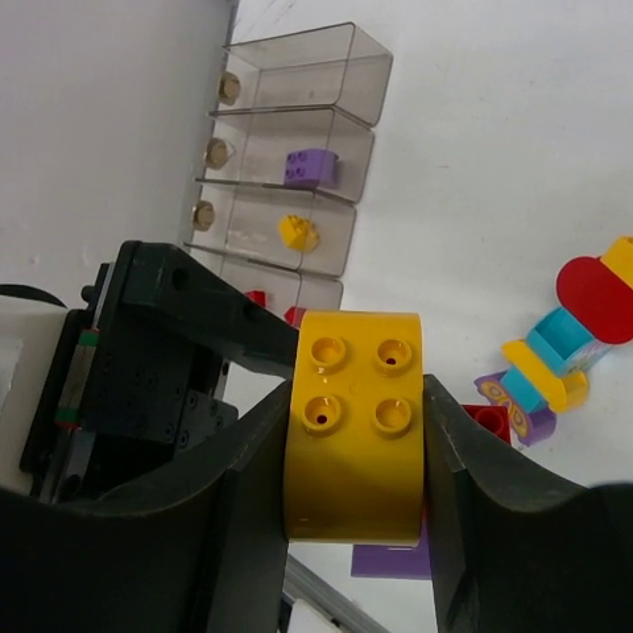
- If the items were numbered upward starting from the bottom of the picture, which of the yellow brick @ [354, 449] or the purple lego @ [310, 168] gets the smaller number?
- the yellow brick
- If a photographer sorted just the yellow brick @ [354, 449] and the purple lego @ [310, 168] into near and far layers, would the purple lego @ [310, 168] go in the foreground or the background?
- the background
